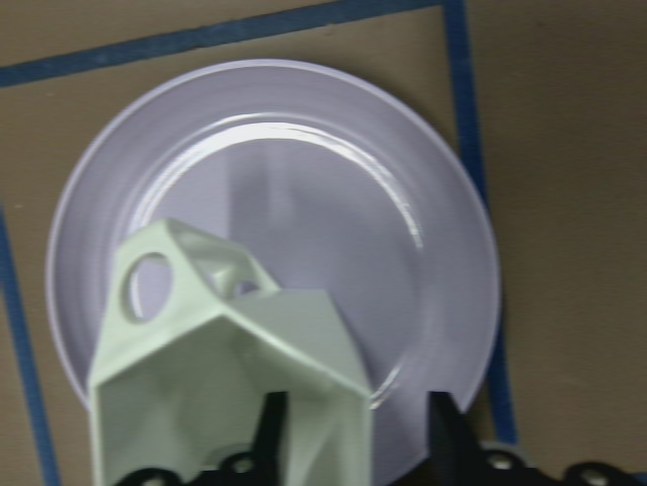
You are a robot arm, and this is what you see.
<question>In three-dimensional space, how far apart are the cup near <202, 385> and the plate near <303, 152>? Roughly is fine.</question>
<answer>109 millimeters</answer>
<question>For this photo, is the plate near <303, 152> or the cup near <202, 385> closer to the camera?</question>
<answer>the cup</answer>
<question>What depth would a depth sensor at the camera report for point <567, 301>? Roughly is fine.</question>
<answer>216 millimeters</answer>
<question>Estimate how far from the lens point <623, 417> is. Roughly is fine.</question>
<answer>220 millimeters</answer>
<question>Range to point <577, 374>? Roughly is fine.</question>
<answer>220 millimeters</answer>
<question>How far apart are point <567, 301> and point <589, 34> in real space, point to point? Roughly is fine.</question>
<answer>118 millimeters</answer>
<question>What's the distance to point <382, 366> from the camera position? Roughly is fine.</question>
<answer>223 millimeters</answer>
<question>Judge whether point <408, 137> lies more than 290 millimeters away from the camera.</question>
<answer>nope</answer>
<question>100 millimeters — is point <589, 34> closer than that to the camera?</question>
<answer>nope</answer>
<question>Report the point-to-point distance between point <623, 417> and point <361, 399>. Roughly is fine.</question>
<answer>126 millimeters</answer>
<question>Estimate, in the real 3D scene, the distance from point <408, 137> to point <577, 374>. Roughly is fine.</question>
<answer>137 millimeters</answer>
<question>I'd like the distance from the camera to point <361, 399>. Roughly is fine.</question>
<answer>210 millimeters</answer>
